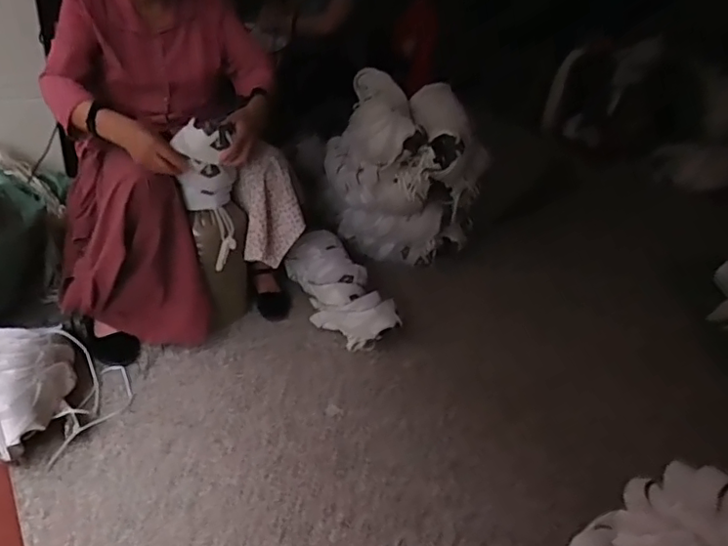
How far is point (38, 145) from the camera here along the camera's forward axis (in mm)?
1611

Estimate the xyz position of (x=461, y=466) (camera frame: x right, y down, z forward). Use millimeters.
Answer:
(198, 394, 1166)

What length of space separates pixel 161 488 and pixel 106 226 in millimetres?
560

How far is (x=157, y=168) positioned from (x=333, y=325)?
1.873 ft

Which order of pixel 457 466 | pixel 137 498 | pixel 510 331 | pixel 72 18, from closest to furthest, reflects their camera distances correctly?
pixel 137 498 < pixel 457 466 < pixel 72 18 < pixel 510 331

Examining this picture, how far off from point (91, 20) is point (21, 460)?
964 mm

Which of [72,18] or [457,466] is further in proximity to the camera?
[72,18]

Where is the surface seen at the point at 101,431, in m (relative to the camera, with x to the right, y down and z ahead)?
(-0.528, 0.318, 1.125)

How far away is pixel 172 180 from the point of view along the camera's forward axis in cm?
124.0

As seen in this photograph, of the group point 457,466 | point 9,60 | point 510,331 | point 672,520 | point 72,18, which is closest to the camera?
point 672,520

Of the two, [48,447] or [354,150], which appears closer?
[48,447]

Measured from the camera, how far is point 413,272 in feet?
5.932

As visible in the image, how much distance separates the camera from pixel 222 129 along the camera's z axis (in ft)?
3.991

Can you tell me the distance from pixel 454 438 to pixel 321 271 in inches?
21.78

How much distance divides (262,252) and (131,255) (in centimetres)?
29.0

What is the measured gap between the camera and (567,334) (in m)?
1.818

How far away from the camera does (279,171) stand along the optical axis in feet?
4.380

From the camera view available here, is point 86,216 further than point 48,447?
Yes

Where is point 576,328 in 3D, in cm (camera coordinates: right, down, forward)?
(65.7, 17.4, 180.7)

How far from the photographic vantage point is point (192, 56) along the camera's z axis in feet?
4.547

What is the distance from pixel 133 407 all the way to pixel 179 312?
0.253 metres

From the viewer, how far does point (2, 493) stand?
97.9cm

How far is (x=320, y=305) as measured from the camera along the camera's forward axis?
4.978 feet
